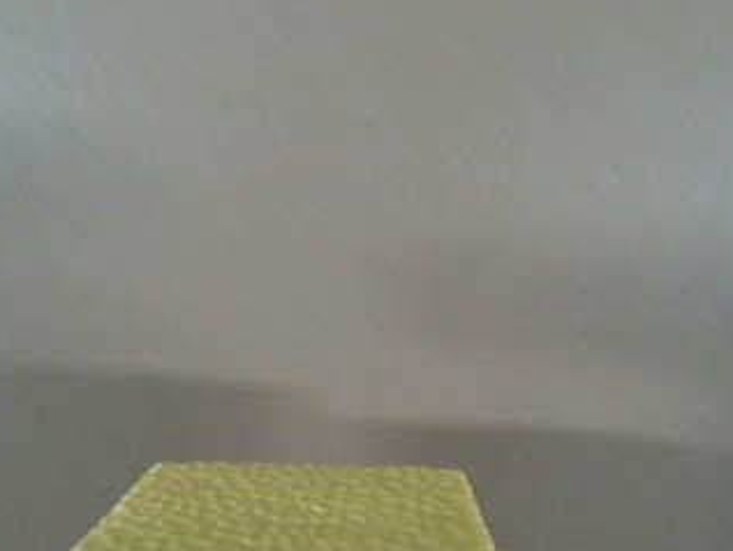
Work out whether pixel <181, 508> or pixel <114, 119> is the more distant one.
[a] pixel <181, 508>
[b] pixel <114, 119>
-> [b] pixel <114, 119>
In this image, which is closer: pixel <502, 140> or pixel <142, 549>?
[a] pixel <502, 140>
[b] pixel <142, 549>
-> [b] pixel <142, 549>
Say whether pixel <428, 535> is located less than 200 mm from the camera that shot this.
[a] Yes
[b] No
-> [a] Yes
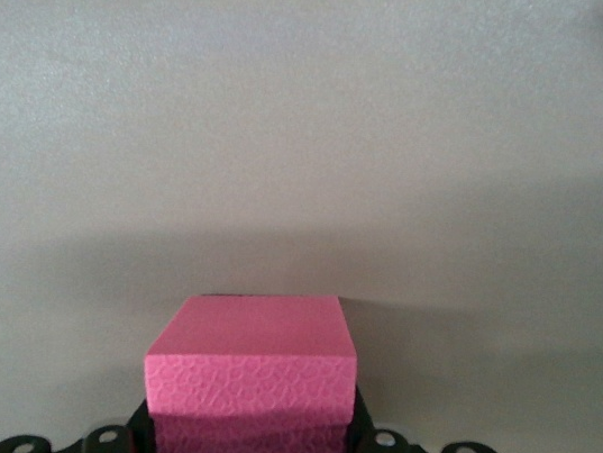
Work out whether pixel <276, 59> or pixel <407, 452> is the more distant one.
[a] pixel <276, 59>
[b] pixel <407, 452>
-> [a] pixel <276, 59>
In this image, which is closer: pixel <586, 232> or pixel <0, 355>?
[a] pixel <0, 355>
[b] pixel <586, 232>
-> [b] pixel <586, 232>
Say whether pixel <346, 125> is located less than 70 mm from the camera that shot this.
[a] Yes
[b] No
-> [b] No
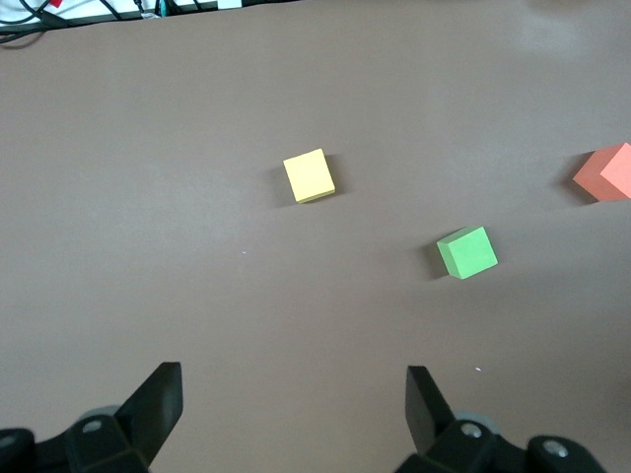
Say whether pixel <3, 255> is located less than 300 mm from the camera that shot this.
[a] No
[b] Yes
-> [a] No
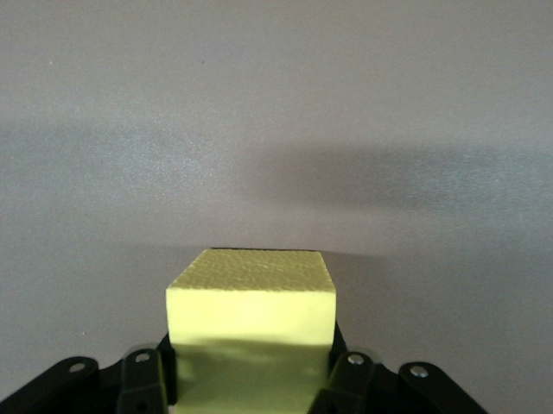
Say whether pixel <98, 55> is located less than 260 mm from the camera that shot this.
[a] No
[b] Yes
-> [b] Yes
